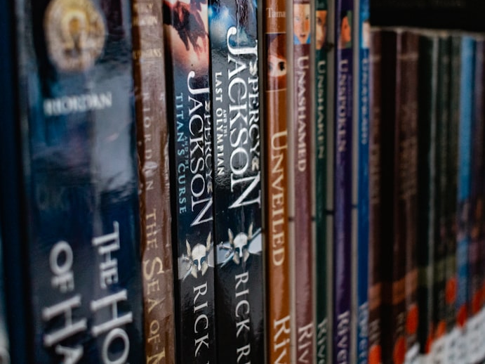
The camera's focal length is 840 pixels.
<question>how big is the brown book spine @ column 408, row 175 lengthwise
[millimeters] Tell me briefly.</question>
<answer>I'd put the brown book spine @ column 408, row 175 at 164 millimeters.</answer>
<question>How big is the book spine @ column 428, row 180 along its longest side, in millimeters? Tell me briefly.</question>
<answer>About 167 millimeters, I think.</answer>
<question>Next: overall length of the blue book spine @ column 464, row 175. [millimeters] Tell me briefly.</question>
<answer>It comes to about 165 millimeters.</answer>
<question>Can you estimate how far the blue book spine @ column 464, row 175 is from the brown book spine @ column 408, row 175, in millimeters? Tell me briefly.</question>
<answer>Somewhere around 68 millimeters.</answer>
